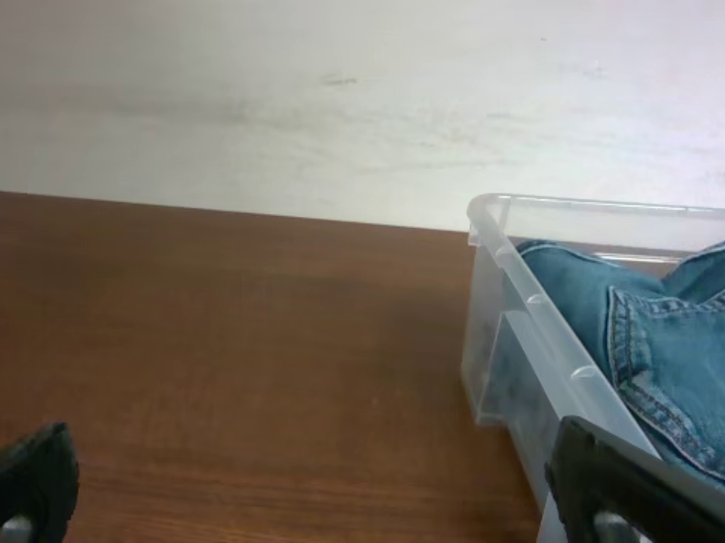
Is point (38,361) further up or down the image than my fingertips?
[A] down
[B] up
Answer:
B
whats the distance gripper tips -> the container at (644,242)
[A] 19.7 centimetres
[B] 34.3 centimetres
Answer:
B
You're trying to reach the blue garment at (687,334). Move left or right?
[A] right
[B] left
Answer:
A
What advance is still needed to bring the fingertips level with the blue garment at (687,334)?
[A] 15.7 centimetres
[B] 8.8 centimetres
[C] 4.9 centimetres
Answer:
A
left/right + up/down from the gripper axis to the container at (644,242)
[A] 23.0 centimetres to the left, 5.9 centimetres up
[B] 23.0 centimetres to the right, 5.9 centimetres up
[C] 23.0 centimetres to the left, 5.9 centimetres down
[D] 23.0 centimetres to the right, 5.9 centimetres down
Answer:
D
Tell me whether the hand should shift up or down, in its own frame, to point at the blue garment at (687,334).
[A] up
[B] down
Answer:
B
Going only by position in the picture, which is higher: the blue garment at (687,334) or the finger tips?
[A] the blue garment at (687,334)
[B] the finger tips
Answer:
A
